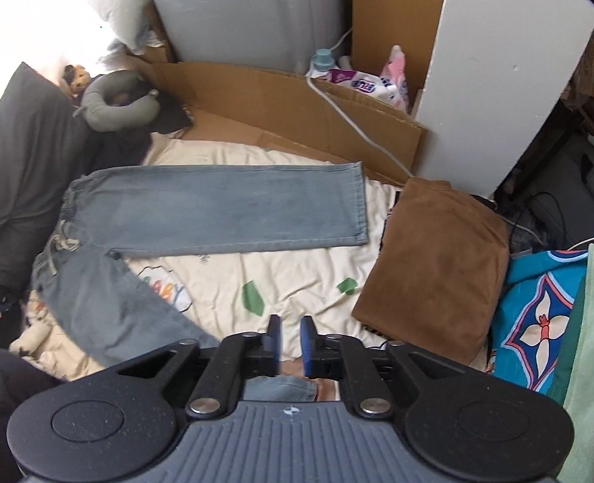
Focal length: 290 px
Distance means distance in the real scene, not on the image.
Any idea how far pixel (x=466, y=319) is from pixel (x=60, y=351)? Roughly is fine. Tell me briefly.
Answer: The distance separating pixel (x=466, y=319) and pixel (x=60, y=351) is roughly 1029 mm.
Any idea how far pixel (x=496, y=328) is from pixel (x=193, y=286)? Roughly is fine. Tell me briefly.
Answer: The distance separating pixel (x=496, y=328) and pixel (x=193, y=286) is roughly 694 mm.
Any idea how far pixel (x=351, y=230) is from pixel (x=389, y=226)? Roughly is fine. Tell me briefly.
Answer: The distance separating pixel (x=351, y=230) and pixel (x=389, y=226) is roughly 137 mm.
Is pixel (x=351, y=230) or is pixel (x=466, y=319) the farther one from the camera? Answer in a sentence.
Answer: Of pixel (x=351, y=230) and pixel (x=466, y=319), the camera is farther from pixel (x=351, y=230).
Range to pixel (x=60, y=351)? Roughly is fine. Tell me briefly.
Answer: The depth of pixel (x=60, y=351) is 576 mm.
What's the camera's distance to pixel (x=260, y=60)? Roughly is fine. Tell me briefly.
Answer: The range from the camera to pixel (x=260, y=60) is 663 mm.
